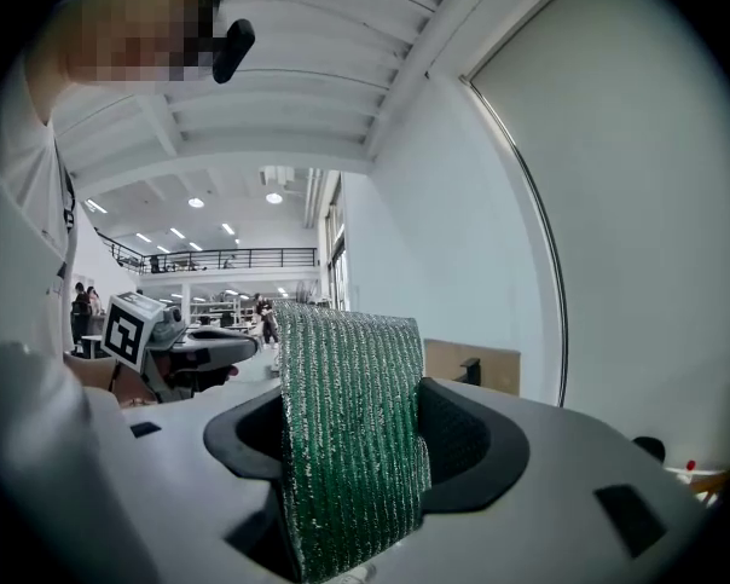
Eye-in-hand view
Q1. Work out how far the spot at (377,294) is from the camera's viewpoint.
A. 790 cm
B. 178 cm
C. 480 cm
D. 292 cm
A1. B

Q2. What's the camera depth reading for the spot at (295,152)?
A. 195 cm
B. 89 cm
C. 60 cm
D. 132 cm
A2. D

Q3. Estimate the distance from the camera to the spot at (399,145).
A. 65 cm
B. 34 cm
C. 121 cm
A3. C

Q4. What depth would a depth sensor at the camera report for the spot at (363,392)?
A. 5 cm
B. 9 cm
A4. B

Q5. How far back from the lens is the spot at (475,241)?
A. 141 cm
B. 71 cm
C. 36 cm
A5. B

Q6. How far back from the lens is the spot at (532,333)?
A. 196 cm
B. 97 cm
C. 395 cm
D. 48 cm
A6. D

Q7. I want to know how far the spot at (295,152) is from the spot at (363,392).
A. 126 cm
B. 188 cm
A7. B

